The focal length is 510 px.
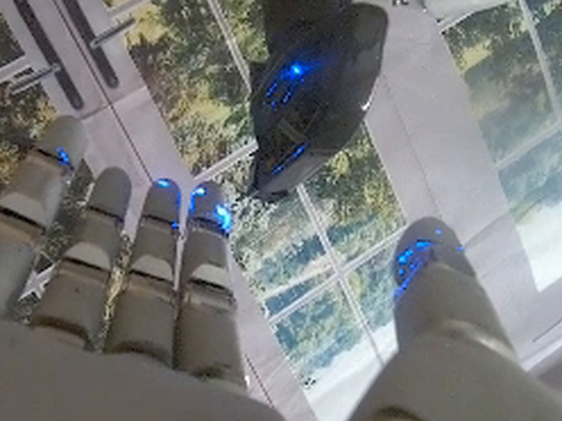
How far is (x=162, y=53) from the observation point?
57.4 cm

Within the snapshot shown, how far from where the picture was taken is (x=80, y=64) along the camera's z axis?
1.774 feet

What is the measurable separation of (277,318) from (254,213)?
130 millimetres

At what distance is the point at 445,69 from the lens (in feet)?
2.33

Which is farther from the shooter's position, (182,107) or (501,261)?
(501,261)

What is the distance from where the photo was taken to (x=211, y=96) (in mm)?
601

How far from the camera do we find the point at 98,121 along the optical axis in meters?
0.55

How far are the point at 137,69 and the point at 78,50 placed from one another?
65mm

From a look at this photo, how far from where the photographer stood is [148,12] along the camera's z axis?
56.5cm

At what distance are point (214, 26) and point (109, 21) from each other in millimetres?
119

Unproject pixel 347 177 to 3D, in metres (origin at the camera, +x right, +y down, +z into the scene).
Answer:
(0.081, -0.038, 0.674)

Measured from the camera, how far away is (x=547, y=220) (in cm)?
79.5

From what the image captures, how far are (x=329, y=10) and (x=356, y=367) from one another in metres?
0.60

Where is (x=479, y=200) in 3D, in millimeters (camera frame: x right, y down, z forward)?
(271, -11, 751)

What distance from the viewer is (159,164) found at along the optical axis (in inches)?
22.97

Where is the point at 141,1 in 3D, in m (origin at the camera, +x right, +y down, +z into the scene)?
(-0.158, -0.215, 0.561)

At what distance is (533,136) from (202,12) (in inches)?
19.48

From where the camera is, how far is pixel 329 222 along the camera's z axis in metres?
0.67

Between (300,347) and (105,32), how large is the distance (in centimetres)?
43.0

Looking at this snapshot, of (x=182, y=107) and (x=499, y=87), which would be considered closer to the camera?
(x=182, y=107)
